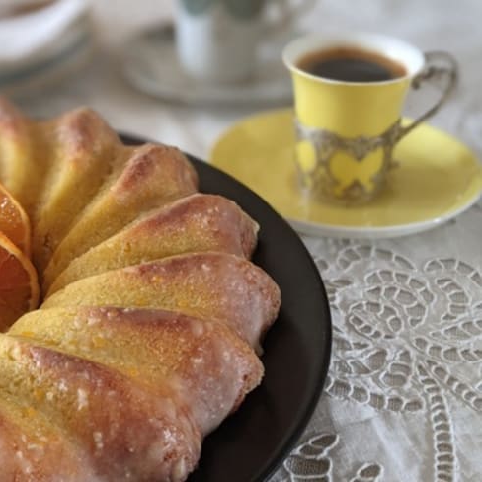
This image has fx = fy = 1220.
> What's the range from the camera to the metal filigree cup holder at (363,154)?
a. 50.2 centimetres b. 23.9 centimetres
a
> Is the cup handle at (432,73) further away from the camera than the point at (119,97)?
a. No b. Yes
a
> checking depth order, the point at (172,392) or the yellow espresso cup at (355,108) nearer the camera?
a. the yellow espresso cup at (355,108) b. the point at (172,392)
b
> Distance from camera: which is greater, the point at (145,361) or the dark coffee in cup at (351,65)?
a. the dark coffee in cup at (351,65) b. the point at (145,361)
a
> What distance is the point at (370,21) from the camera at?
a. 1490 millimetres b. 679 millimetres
b
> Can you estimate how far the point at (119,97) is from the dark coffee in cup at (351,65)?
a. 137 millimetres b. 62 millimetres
a
